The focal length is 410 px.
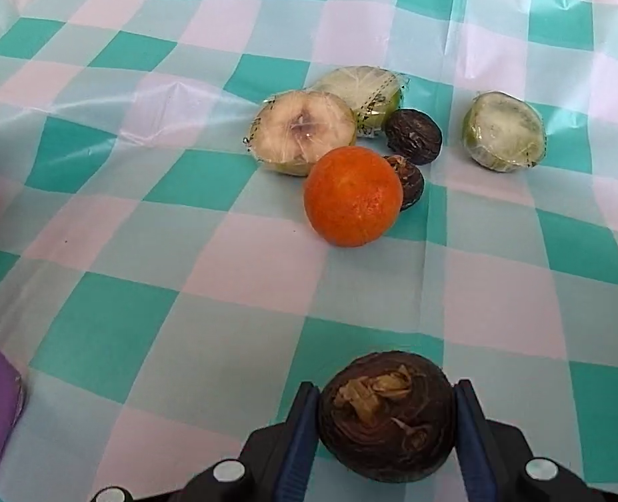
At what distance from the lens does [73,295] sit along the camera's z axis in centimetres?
17.3

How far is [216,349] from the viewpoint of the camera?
15.3 centimetres

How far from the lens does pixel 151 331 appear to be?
159 millimetres

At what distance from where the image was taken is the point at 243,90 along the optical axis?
0.289m

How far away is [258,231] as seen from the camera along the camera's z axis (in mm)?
204

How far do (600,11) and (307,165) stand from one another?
291 millimetres

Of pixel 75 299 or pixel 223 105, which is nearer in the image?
pixel 75 299

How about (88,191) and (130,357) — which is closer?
(130,357)

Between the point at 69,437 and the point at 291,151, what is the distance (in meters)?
0.175

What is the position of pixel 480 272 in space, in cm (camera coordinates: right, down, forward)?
(8.1, 0.9, 18.4)

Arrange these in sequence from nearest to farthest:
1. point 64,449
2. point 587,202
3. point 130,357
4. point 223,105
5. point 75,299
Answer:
point 64,449 < point 130,357 < point 75,299 < point 587,202 < point 223,105

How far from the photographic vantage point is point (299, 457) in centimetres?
8.9

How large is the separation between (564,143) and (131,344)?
1.018ft

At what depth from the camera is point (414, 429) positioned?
0.096 m

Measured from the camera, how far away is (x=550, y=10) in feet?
0.847

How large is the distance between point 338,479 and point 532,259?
149mm

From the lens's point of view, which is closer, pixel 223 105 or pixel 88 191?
pixel 88 191

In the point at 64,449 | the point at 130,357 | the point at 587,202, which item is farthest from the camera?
the point at 587,202

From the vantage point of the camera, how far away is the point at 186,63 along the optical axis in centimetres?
28.7

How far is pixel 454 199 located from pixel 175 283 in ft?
0.518

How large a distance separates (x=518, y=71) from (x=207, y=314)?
0.286 metres

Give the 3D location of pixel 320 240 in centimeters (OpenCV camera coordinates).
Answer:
(0.5, -0.5, 19.9)

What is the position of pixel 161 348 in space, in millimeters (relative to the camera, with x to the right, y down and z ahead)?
(-60, 37, 153)
